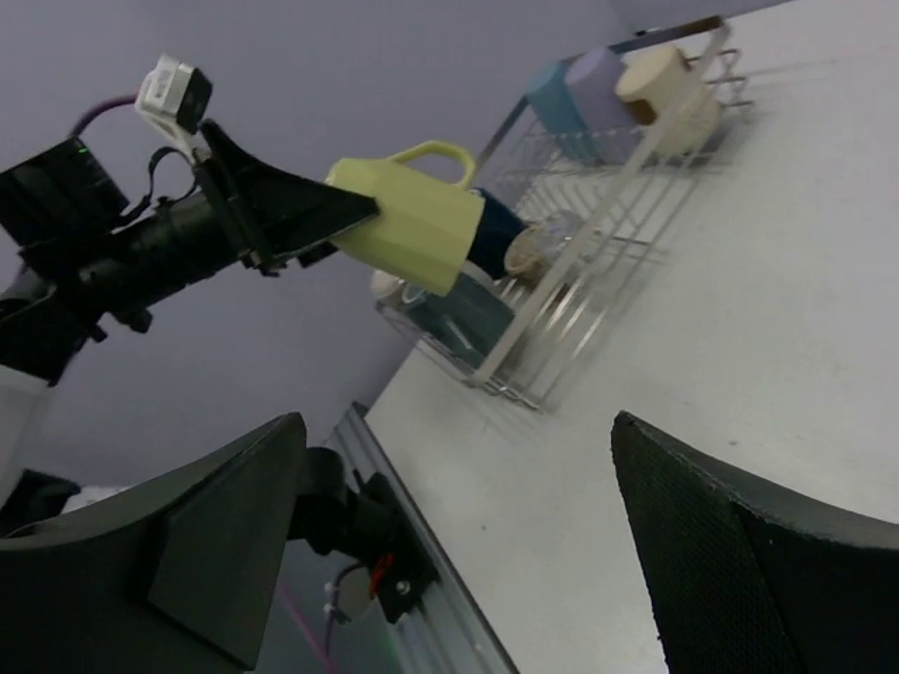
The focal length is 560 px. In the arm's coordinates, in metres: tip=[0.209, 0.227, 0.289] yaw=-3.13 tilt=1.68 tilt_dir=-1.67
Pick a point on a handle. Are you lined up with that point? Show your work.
Handle: pixel (457, 155)
Where the gripper would land if lowered vertically: (856, 669)
Offset right in the picture ≈ -0.048 m
Offset up in the picture ≈ 0.335 m
Picture right, in the arm's axes = (cos(yaw), sin(yaw)) = (cos(-3.13), sin(-3.13)) = (-1.000, -0.012)
Picture up, in the arm's axes = (-sin(yaw), cos(yaw)) = (0.012, -1.000)
Move = offset right · picture right + offset up · picture up = -0.048 · (-1.000, -0.012) + 0.335 · (0.012, -1.000) = (0.052, -0.334) m
Target = tip + move = (0.209, 0.227) + (0.052, -0.334) = (0.261, -0.107) m
Distance to move = √(0.052² + (-0.334)²) = 0.338 m
Lined up (within 0.02 m)? 0.338 ≥ 0.02, so no
